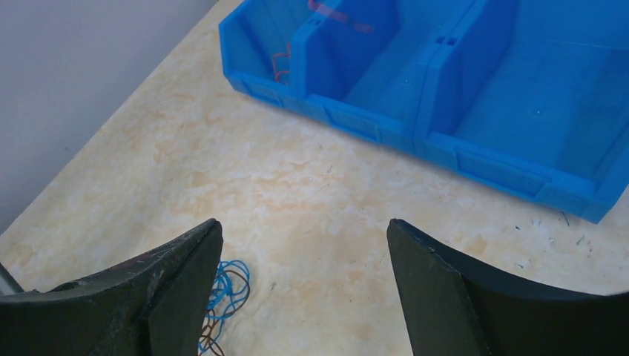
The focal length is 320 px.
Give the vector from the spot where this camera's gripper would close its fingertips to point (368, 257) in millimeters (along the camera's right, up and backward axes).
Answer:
(56, -54, -160)

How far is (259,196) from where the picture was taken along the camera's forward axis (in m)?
0.395

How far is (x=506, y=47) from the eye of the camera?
375mm

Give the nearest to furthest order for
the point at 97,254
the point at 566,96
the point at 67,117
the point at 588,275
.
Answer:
the point at 588,275 → the point at 566,96 → the point at 97,254 → the point at 67,117

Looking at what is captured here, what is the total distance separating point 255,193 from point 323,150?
0.099 metres

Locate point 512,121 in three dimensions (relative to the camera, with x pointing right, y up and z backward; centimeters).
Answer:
(20.7, 6.2, -33.3)

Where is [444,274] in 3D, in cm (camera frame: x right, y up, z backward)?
(3.6, -2.6, -8.8)

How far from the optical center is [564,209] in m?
0.250

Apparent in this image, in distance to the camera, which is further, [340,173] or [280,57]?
[280,57]

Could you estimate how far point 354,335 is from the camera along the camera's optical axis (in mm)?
277

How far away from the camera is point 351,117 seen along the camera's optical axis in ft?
1.126

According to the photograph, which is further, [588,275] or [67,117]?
[67,117]

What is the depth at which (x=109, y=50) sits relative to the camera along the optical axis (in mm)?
640

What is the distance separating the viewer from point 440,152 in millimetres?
292

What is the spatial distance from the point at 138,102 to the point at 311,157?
423mm

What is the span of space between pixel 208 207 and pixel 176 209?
52 millimetres

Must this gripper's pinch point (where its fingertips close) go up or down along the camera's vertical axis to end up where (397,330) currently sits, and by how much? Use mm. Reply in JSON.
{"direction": "down", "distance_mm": 106}

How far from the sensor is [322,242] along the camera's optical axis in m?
0.333

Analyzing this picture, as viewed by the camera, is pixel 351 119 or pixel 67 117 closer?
pixel 351 119

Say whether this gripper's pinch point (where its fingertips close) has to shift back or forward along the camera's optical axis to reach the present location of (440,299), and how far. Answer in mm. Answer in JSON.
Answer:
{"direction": "back", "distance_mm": 58}

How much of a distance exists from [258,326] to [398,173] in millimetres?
212

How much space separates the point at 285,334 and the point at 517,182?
0.242m

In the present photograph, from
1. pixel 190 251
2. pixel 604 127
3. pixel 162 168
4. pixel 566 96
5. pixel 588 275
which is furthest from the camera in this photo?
pixel 162 168

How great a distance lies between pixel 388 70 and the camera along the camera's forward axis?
0.435m

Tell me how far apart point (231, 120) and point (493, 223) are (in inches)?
14.94

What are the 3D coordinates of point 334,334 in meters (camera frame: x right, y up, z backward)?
(0.018, -0.137, -0.282)

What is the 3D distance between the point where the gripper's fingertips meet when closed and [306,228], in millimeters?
203
